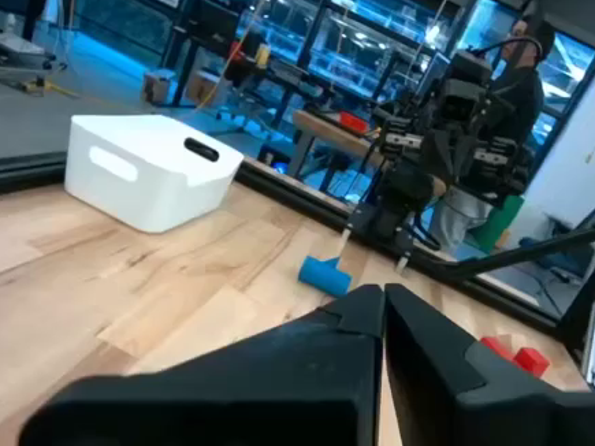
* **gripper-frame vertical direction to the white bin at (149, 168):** down
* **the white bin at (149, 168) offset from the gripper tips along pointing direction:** 35 centimeters
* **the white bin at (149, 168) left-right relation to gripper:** left
